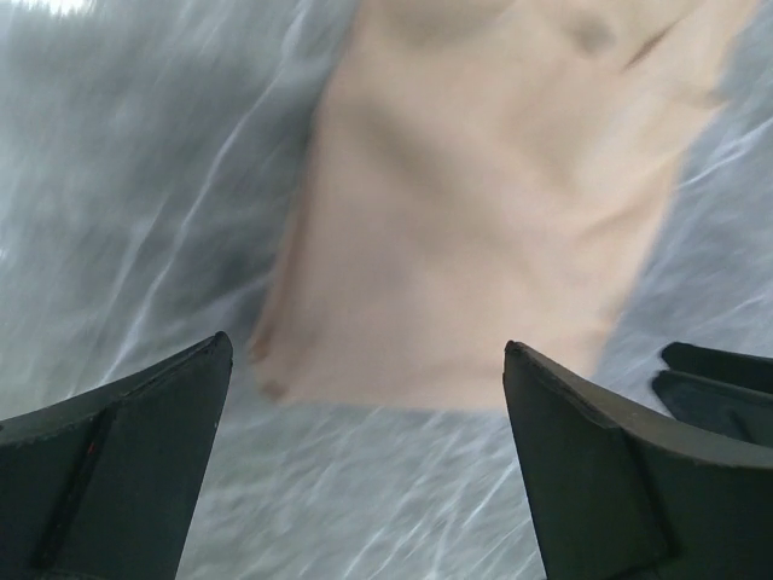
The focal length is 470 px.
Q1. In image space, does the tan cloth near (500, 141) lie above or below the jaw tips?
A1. In the image, the tan cloth near (500, 141) is above the jaw tips.

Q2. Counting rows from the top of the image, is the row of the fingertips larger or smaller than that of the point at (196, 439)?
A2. The row number is smaller for the fingertips.

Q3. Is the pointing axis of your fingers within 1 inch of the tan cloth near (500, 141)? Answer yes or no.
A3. No.

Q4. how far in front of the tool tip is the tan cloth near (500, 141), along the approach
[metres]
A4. Around 0.121 metres forward.

